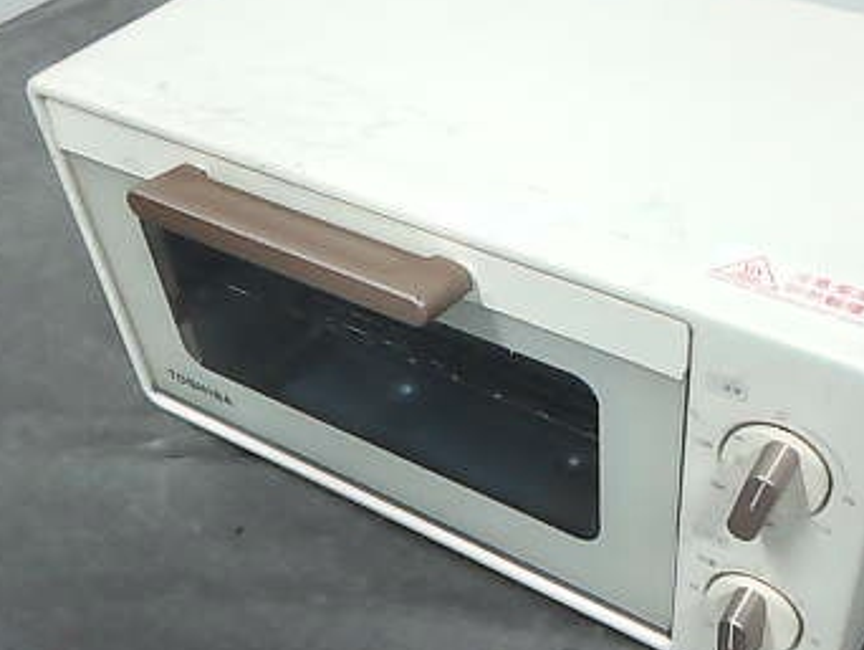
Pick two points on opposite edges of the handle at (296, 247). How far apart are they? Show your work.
Actual size ≈ 2.4 cm
Opposite edges: (286, 277), (308, 215)
Apparent size = √((308 − 286)² + (277 − 215)²) = 66 px
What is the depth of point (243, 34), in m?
0.481
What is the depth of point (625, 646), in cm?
49.5
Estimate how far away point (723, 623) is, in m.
0.393
